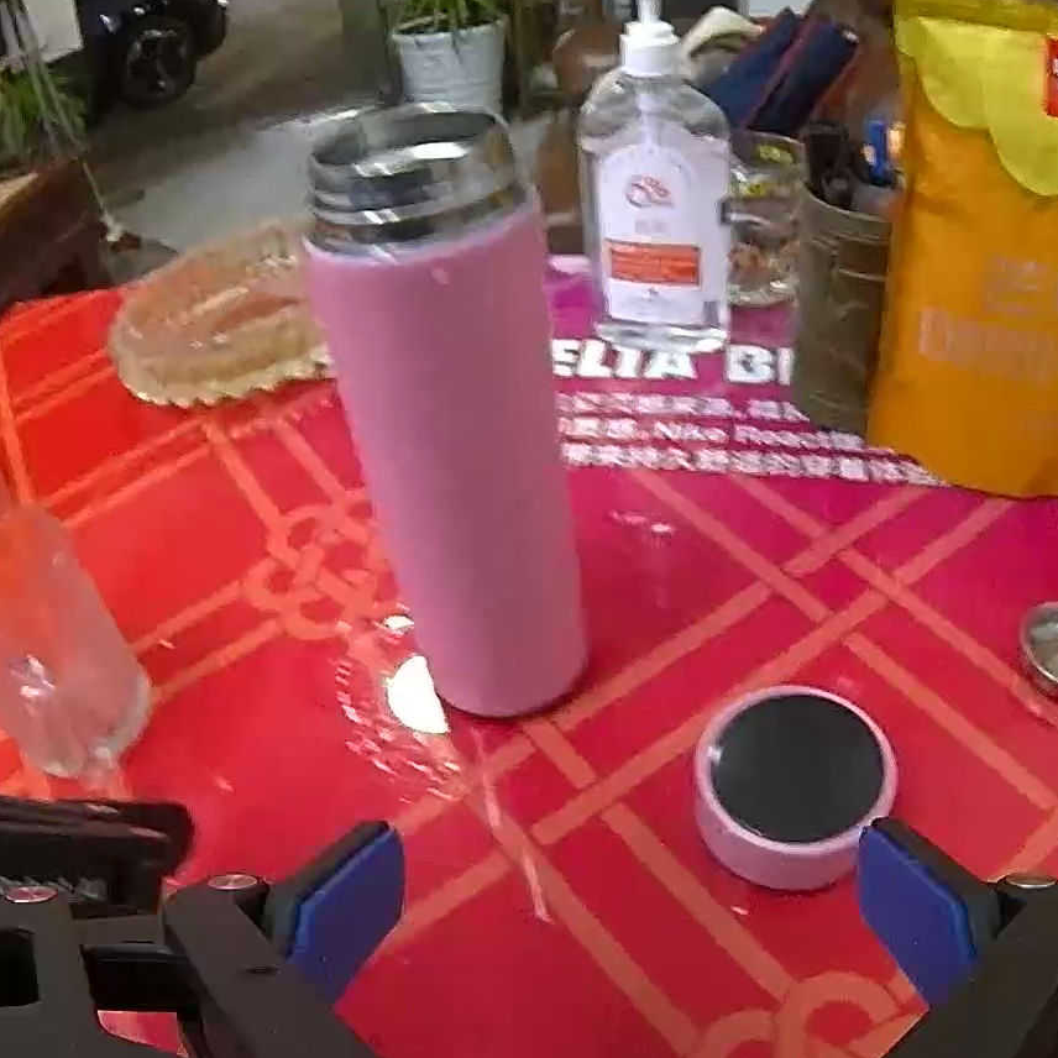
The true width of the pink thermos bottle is 6.0cm.
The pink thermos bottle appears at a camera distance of 21.1cm.
